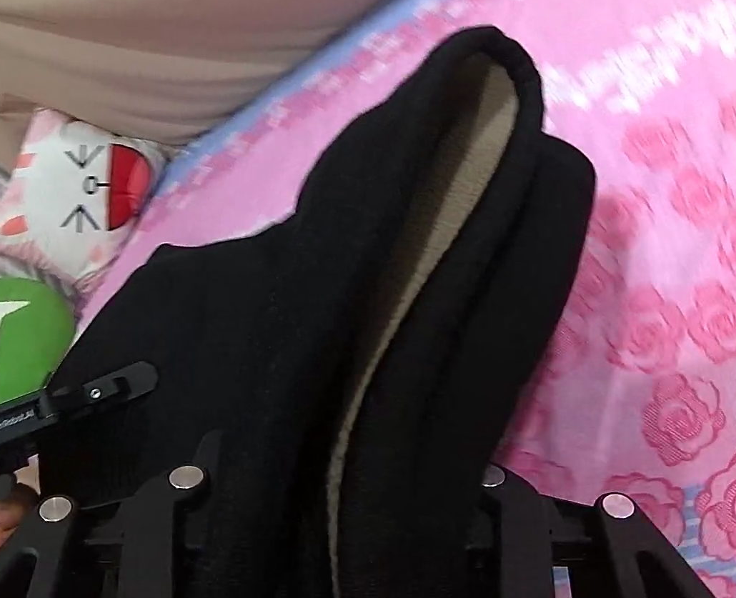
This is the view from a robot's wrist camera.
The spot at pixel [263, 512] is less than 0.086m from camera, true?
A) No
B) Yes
B
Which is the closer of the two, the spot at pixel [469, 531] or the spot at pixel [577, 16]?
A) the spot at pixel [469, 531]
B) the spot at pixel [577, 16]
A
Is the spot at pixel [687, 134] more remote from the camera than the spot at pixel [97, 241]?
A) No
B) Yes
A
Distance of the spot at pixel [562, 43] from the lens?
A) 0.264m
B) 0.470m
A
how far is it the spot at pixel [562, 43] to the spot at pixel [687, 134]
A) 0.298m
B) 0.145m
B
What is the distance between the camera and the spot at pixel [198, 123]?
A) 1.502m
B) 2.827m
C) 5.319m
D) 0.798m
D
